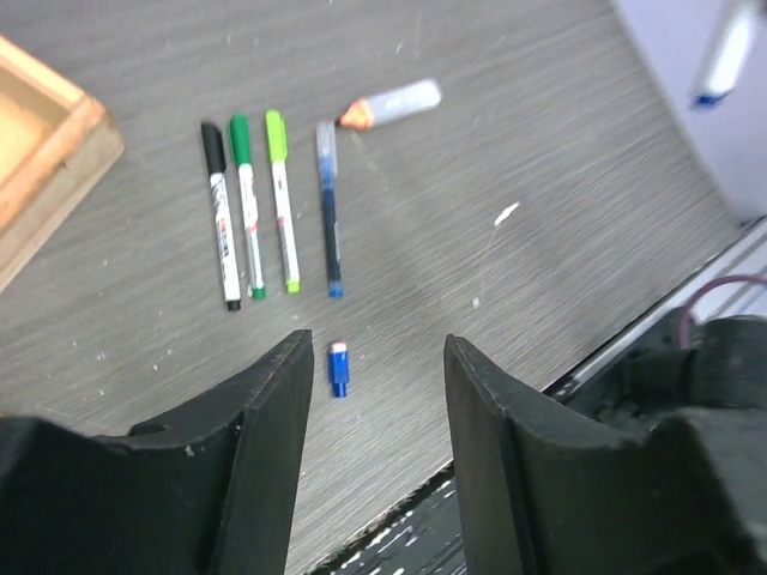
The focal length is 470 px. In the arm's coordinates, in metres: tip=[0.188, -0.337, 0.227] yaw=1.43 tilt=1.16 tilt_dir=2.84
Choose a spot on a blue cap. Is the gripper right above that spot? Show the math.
Blue cap: pixel (337, 356)
Spot straight below the gripper: (279, 379)
Gap right in the picture ~ 0.040 m
Gap up in the picture ~ 0.018 m
Picture right, in the arm's axes = (cos(yaw), sin(yaw)) = (cos(1.43), sin(1.43)) = (0.140, 0.990)
Picture up, in the arm's axes = (-sin(yaw), cos(yaw)) = (-0.990, 0.140)
Move = gap right * picture right + gap up * picture up = 0.040 * (0.140, 0.990) + 0.018 * (-0.990, 0.140) = (-0.012, 0.042) m
Target = tip + move = (0.188, -0.337) + (-0.012, 0.042) = (0.176, -0.295) m
Distance to move = sqrt((-0.012)**2 + 0.042**2) = 0.044 m
Lined up (within 0.02 m)? 0.044 >= 0.02, so no
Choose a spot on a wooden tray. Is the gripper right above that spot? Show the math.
Wooden tray: pixel (60, 138)
Spot straight below the gripper: (279, 379)
Gap right in the picture ~ -0.142 m
Gap up in the picture ~ 0.129 m
Picture right, in the arm's axes = (cos(yaw), sin(yaw)) = (cos(1.43), sin(1.43)) = (0.140, 0.990)
Picture up, in the arm's axes = (-sin(yaw), cos(yaw)) = (-0.990, 0.140)
Move = gap right * picture right + gap up * picture up = -0.142 * (0.140, 0.990) + 0.129 * (-0.990, 0.140) = (-0.148, -0.123) m
Target = tip + move = (0.188, -0.337) + (-0.148, -0.123) = (0.040, -0.460) m
Distance to move = sqrt((-0.148)**2 + (-0.123)**2) = 0.192 m
Lined up (within 0.02 m)? 0.192 >= 0.02, so no
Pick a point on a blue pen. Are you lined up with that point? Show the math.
Blue pen: pixel (326, 128)
Spot straight below the gripper: (279, 379)
Gap right in the picture ~ 0.023 m
Gap up in the picture ~ 0.199 m
Picture right, in the arm's axes = (cos(yaw), sin(yaw)) = (cos(1.43), sin(1.43)) = (0.140, 0.990)
Picture up, in the arm's axes = (-sin(yaw), cos(yaw)) = (-0.990, 0.140)
Move = gap right * picture right + gap up * picture up = 0.023 * (0.140, 0.990) + 0.199 * (-0.990, 0.140) = (-0.194, 0.051) m
Target = tip + move = (0.188, -0.337) + (-0.194, 0.051) = (-0.006, -0.286) m
Distance to move = sqrt((-0.194)**2 + 0.051**2) = 0.201 m
Lined up (within 0.02 m)? 0.201 >= 0.02, so no
